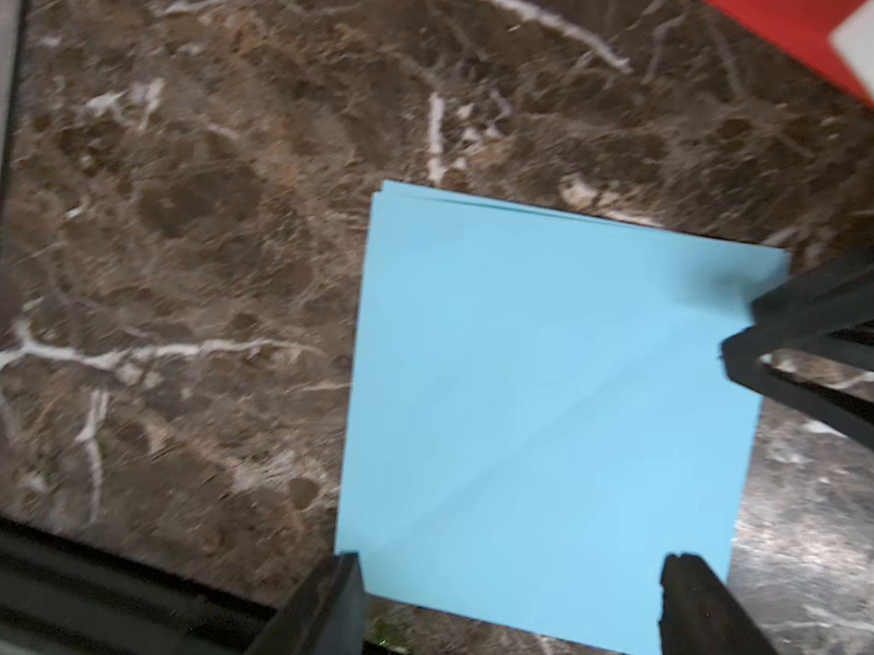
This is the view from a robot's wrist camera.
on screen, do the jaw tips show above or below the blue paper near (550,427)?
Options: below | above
below
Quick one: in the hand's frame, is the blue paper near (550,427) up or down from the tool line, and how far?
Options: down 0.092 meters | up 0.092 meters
down 0.092 meters
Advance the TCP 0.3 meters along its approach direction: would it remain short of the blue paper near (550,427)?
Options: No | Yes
No
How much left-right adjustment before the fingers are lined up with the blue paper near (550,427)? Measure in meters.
right 0.020 meters
